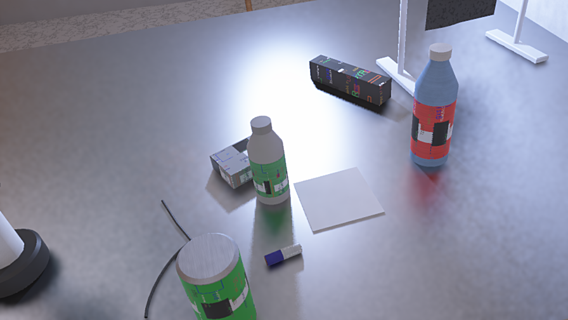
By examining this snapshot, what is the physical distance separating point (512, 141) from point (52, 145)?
2.779 feet

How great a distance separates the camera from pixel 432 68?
0.61m

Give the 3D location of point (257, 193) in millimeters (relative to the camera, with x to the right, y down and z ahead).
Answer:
(-41, 52, 674)

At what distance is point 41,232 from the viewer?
2.235 feet

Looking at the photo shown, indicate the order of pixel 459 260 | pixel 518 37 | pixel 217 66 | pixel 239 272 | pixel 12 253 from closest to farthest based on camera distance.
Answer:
1. pixel 239 272
2. pixel 459 260
3. pixel 12 253
4. pixel 518 37
5. pixel 217 66

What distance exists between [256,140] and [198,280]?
237mm

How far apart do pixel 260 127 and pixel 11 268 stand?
380mm

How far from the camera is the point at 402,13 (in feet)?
2.71

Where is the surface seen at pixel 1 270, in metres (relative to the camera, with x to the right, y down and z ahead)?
(-0.375, 0.146, 0.582)

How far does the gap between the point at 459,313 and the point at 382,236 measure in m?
0.14

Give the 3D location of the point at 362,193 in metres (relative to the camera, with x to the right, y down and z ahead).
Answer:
(0.119, 0.051, 0.660)

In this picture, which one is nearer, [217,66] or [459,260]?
[459,260]

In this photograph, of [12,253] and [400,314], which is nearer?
[400,314]

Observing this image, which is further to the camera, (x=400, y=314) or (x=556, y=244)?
(x=556, y=244)

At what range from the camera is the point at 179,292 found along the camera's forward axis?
0.56 meters

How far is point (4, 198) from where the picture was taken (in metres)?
0.76

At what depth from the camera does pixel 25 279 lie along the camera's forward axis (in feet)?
1.94

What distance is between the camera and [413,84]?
2.850ft

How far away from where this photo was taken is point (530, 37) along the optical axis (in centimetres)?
98.7

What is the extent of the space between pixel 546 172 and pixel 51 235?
29.68 inches

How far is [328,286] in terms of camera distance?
54.4 centimetres

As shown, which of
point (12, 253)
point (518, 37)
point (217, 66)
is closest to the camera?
point (12, 253)

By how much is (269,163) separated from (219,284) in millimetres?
225
